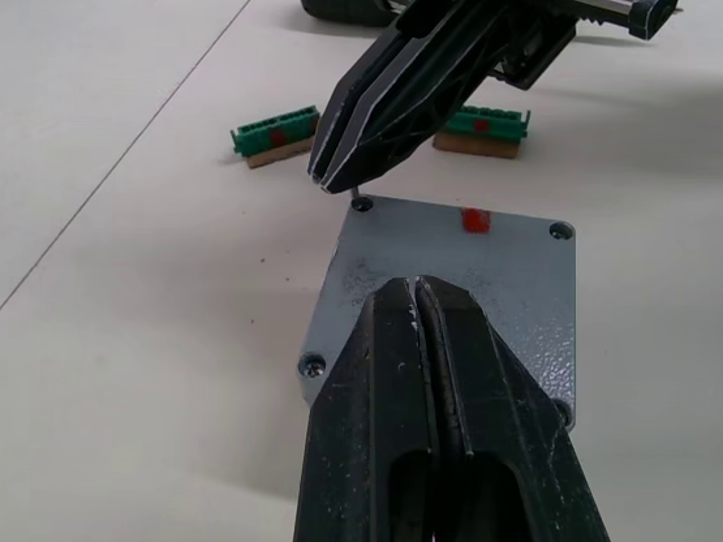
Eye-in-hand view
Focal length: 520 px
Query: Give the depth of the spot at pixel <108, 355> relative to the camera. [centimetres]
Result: Depth: 19.5cm.
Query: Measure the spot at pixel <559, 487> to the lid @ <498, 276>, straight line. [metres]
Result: The distance is about 0.097m.
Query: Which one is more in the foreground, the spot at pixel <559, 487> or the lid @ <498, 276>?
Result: The spot at pixel <559, 487> is closest.
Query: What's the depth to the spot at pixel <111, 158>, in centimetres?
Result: Its depth is about 26.6cm.
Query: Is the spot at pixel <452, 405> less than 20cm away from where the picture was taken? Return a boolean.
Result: True
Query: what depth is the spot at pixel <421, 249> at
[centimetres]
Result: It's 15.0cm away.
